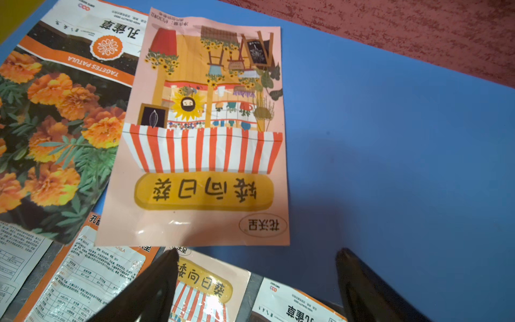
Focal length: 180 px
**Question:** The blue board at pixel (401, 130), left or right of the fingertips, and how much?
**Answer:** Just about 116 mm right.

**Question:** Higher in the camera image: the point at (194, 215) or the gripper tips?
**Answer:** In the camera image, the point at (194, 215) appears higher than the gripper tips.

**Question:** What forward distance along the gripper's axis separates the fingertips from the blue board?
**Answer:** Estimated 75 mm.

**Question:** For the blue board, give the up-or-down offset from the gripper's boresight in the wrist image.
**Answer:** You need 42 mm up.

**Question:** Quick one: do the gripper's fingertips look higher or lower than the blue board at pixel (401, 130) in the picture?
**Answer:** The gripper's fingertips are lower in the picture.

